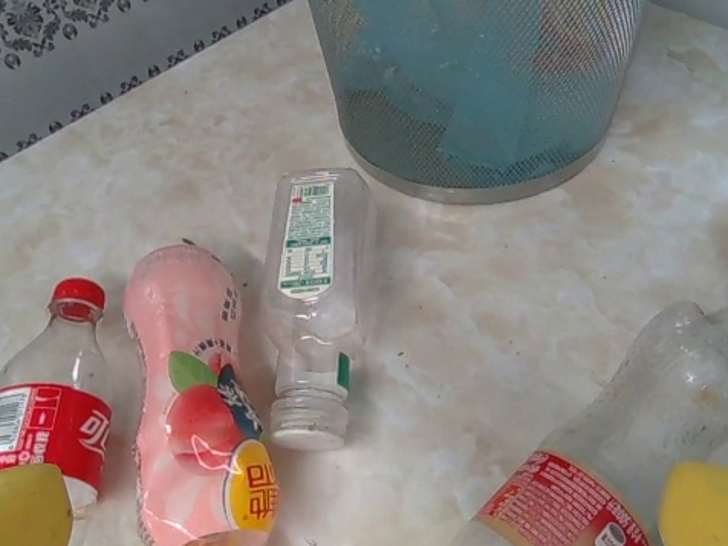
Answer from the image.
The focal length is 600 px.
1. Guess how far the table near [514, 277] is from the lens. [cm] Format: JSON
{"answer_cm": 38.6}
2. Of the two, point [497, 393] and point [647, 225], which is closest to the camera? Format: JSON
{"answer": "point [497, 393]"}
3. Point [159, 158] is how far from the camera? [cm] Format: JSON
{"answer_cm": 50.1}
4. Give me the depth of point [580, 531]. [cm] Format: JSON
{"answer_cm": 23.6}
5. Does point [86, 392] or point [477, 175] sit farther from the camera? Format: JSON
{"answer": "point [477, 175]"}
